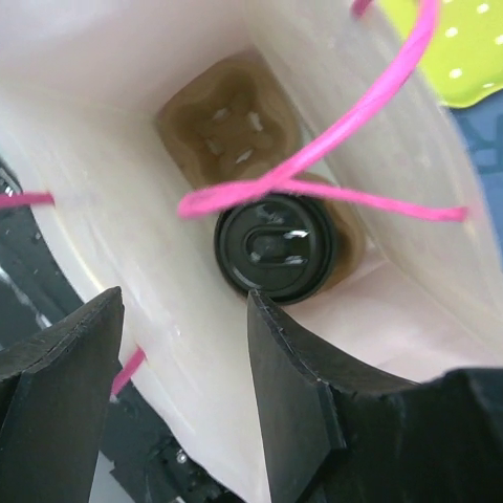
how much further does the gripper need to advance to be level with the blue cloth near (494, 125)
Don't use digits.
ten inches

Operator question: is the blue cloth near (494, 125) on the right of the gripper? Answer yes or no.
yes

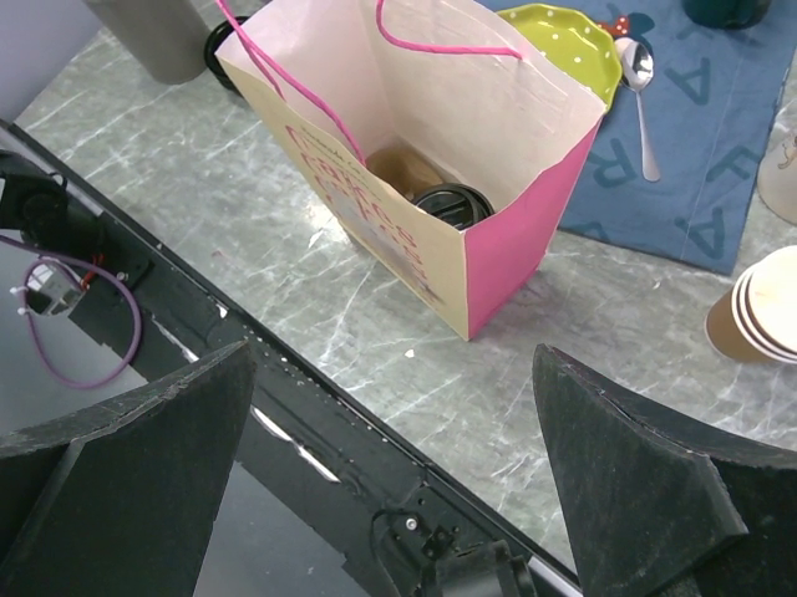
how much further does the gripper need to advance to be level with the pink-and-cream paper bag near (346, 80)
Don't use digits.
thirteen inches

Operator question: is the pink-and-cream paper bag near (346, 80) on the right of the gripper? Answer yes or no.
no

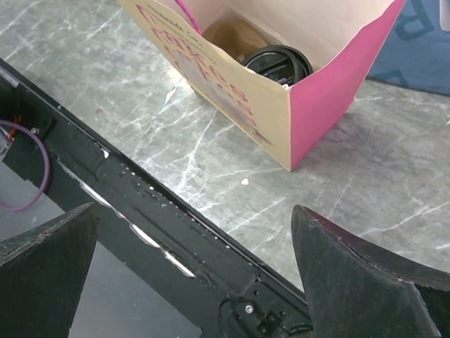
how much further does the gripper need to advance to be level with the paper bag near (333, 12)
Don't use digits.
nine inches

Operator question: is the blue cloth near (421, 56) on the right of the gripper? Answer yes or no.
yes

